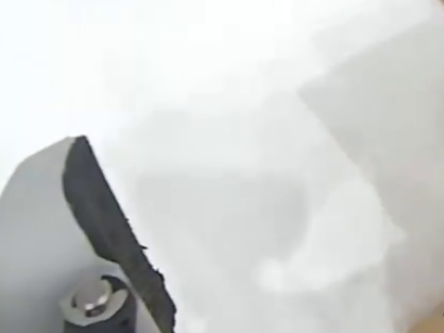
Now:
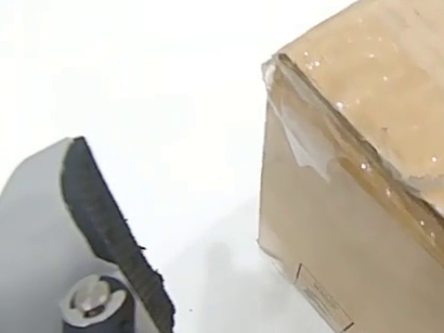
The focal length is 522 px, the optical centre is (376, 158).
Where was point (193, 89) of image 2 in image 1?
[341, 86]
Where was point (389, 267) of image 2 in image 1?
out of view
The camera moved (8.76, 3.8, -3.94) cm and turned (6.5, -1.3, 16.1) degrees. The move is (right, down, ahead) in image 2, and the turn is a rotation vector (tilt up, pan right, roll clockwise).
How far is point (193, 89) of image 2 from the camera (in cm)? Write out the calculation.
Same point in image 1: (341, 86)
Lens distortion: small
Corrected for the turn = (341, 86) rotated by (-6.5, 1.3, -16.1) degrees = (343, 156)
Parallax in x = 343 − 193 = 150 px
Pixels from centre = 343 − 376 = -33 px
Depth = (focal length × move right − pixels from centre × move ahead) ÷ parallax = (522 × 8.76 − (-33) × (-3.94)) ÷ 150 = (4572.72 − 130.02) ÷ 150 = 4442.7 ÷ 150 = 29.6 cm
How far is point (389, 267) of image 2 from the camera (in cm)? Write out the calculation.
Same point in image 1: out of view, so can't triangulate
Depth by eye ≈ 15.6 cm
